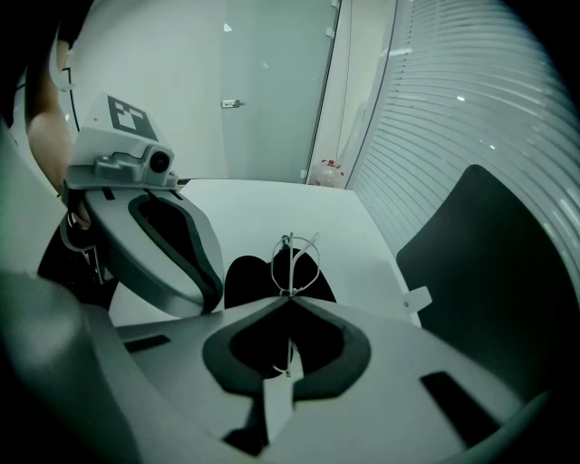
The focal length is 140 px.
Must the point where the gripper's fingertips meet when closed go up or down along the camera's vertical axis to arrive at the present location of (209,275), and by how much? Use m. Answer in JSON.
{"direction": "up", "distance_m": 0.029}

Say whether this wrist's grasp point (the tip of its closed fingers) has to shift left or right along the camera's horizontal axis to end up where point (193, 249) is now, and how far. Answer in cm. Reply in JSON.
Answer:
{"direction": "left", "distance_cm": 5.2}

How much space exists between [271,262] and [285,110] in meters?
1.276

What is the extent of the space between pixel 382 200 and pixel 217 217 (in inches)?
17.08

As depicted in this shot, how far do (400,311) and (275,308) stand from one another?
0.247 meters

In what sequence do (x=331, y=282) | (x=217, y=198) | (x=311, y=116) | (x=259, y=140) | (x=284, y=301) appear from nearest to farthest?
(x=284, y=301), (x=331, y=282), (x=217, y=198), (x=311, y=116), (x=259, y=140)

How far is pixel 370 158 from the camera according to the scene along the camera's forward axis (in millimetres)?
377

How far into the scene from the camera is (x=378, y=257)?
26.4cm

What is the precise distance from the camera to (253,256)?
210mm

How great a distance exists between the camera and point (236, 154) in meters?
1.197

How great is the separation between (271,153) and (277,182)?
987 millimetres

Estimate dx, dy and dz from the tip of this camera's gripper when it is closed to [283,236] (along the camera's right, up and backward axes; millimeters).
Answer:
(-7, 42, -168)

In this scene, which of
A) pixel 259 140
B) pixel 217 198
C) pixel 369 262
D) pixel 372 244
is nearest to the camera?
pixel 369 262

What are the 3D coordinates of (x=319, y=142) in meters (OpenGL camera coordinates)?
(0.301, 0.906, -1.250)

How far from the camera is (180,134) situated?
3.268ft

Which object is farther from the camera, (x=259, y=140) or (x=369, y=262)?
(x=259, y=140)

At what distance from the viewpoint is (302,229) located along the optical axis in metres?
0.296

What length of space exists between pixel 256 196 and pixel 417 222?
1.289ft

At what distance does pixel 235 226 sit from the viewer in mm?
283

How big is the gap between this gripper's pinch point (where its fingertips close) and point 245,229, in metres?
0.201

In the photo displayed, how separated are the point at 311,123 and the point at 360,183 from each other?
951 mm

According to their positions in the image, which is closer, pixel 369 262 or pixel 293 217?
pixel 369 262

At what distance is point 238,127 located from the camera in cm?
101.5

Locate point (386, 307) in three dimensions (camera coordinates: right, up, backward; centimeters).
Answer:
(16.8, -13.5, -19.1)

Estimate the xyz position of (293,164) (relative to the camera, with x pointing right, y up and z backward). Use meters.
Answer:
(0.030, 0.660, -1.283)

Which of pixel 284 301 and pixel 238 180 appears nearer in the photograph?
pixel 284 301

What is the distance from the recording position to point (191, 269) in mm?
61
